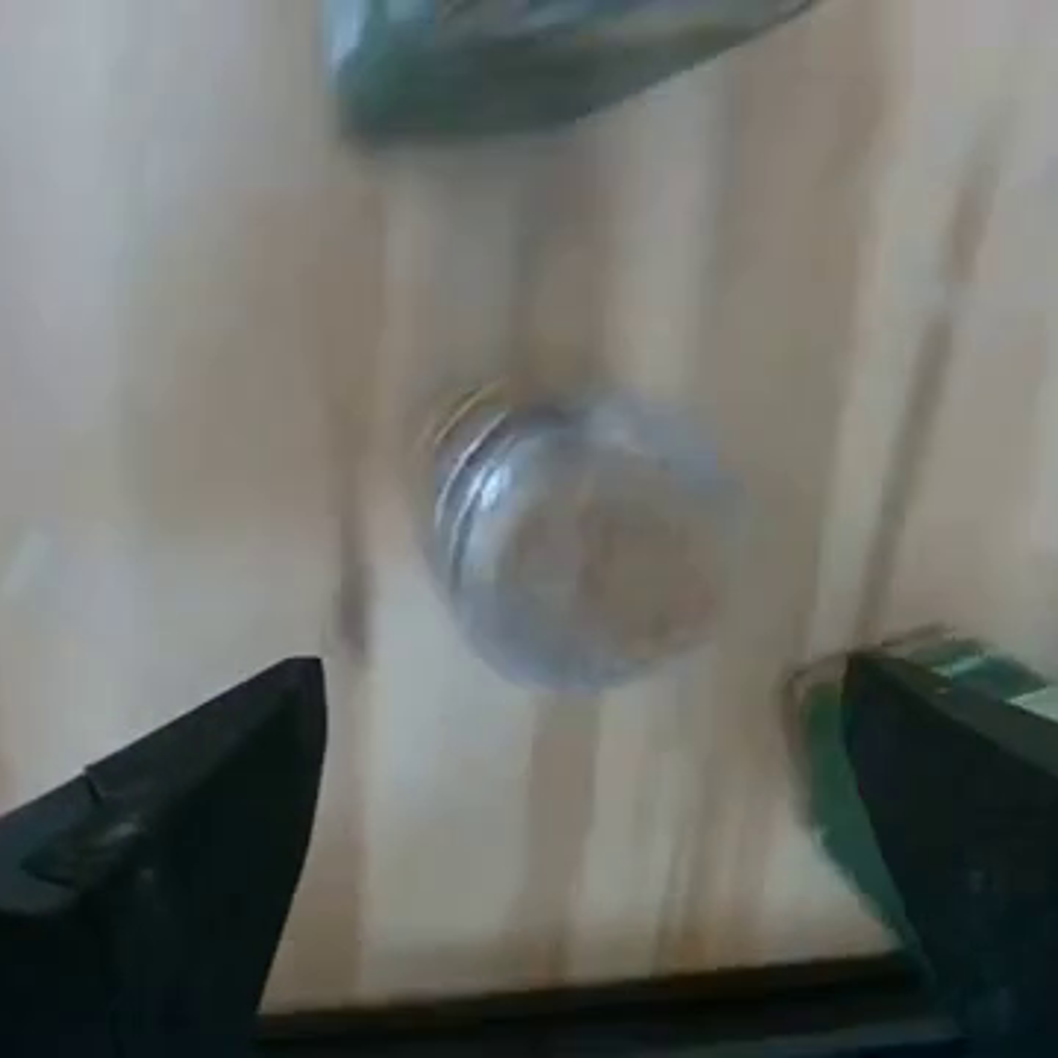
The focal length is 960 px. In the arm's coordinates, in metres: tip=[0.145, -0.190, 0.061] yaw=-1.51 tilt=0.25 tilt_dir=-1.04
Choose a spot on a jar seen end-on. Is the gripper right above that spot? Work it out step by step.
Jar seen end-on: at (589, 536)
Going straight down, the gripper lands at: (458, 548)
Offset right in the picture: about 0.025 m
Offset up in the picture: about 0.001 m
Picture right, in the arm's axes = (cos(yaw), sin(yaw)) = (cos(-1.51), sin(-1.51)) = (0.061, -0.998)
Picture up, in the arm's axes = (-sin(yaw), cos(yaw)) = (0.998, 0.061)
Move = offset right * picture right + offset up * picture up = 0.025 * (0.061, -0.998) + 0.001 * (0.998, 0.061) = (0.003, -0.025) m
Target = tip + move = (0.145, -0.190) + (0.003, -0.025) = (0.148, -0.215) m
Length of the move = sqrt(0.003^2 + (-0.025)^2) = 0.025 m
Lined up (within 0.02 m)? 0.025 >= 0.02, so no
